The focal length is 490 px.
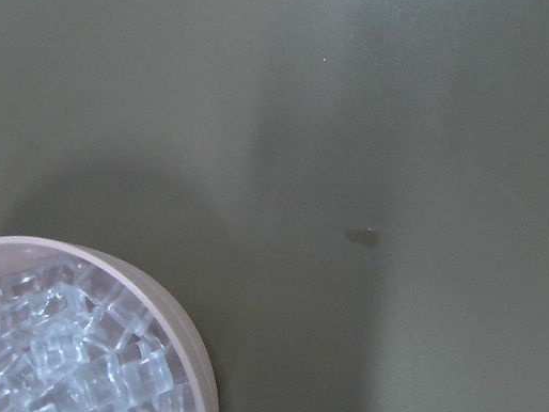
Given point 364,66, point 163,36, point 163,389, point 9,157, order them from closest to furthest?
point 163,389 < point 364,66 < point 163,36 < point 9,157

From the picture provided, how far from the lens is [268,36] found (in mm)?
324

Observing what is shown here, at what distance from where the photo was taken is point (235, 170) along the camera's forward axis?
1.077 ft

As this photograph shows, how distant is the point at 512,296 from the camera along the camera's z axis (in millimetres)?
295

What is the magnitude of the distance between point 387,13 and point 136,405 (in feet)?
0.917

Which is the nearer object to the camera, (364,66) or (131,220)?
(364,66)

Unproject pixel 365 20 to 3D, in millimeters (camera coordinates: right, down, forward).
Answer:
(58, -119, 312)

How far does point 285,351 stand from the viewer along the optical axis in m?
0.321

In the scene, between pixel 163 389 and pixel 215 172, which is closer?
pixel 163 389

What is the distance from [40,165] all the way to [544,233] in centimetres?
33.8

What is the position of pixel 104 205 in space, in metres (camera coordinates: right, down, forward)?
(-0.119, 0.000, 0.347)

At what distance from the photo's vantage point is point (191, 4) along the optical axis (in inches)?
13.19

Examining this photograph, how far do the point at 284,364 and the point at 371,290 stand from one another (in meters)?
0.074

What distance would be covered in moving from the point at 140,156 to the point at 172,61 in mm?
69

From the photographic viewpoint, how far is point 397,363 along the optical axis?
30.8 cm

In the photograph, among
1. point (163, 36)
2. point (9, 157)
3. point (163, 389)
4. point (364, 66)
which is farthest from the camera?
point (9, 157)

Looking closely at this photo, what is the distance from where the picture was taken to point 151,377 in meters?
0.282

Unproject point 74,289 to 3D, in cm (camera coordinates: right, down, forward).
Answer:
(-11.7, 4.9, 29.3)

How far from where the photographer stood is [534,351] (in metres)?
0.292

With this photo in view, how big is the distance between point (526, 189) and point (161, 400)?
24.5cm

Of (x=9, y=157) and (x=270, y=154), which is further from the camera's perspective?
(x=9, y=157)

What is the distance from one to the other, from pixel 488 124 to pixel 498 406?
16.9 centimetres

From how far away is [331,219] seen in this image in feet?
1.036
